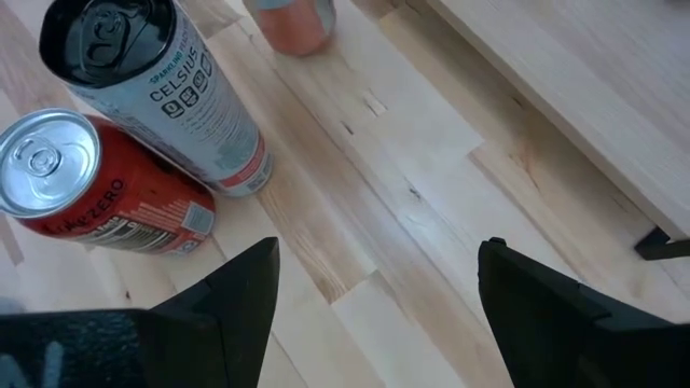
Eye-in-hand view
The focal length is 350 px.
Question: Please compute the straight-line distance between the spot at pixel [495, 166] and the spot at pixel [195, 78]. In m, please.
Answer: 0.218

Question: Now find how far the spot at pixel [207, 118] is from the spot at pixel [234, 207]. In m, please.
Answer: 0.112

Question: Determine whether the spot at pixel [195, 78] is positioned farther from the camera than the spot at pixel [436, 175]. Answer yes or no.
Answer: no

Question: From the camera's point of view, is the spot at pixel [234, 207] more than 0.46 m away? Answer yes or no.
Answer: no

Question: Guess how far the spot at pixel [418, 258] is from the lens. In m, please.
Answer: 0.256

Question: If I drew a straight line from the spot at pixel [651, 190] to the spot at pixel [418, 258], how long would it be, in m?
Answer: 0.152

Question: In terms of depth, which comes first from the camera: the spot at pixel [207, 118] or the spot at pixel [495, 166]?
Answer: spot at pixel [207, 118]

